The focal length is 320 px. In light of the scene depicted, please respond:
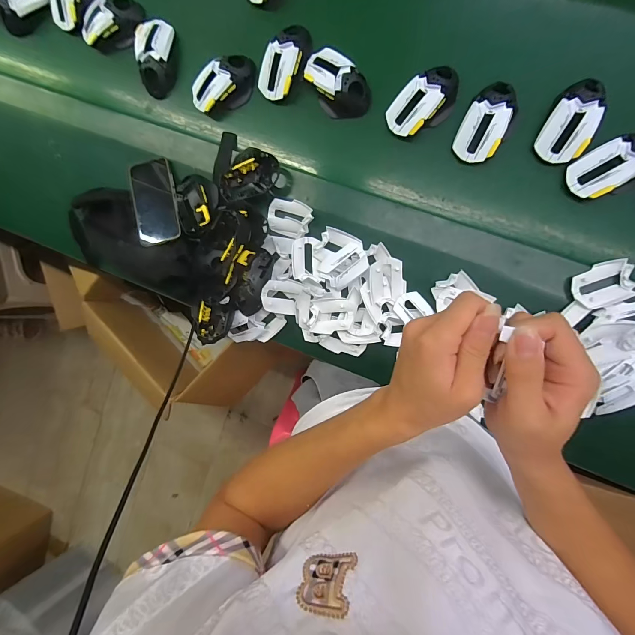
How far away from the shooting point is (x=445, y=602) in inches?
7.67

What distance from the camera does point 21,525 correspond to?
1.425m

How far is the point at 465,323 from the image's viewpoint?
22.3 cm

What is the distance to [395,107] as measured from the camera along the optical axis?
1.649 feet

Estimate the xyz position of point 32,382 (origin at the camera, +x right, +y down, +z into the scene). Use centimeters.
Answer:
(-143.2, 32.7, 162.3)

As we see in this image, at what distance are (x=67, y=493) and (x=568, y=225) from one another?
218.6cm

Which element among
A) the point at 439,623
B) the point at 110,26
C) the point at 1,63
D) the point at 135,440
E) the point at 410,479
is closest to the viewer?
the point at 439,623

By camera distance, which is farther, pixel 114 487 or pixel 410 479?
pixel 114 487

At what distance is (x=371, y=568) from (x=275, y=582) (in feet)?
0.210

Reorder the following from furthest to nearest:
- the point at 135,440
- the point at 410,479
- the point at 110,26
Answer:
the point at 135,440, the point at 110,26, the point at 410,479

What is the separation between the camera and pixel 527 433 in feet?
0.698

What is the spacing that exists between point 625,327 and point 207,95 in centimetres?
73.3

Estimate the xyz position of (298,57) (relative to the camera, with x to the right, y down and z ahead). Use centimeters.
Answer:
(-3.0, -41.1, 51.0)

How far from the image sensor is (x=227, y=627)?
18.3cm

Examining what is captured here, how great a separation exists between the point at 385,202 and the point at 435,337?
37.8 cm

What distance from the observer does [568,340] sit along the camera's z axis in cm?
20.5

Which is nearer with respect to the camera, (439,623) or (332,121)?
(439,623)

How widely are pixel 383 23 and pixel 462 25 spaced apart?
12.6 cm

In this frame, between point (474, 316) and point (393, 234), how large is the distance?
0.345 m

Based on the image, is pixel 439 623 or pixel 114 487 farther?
pixel 114 487

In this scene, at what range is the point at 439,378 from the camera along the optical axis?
0.741ft

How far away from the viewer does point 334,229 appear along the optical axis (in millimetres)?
543

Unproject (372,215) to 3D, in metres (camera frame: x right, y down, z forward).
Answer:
(0.093, -0.173, 0.547)
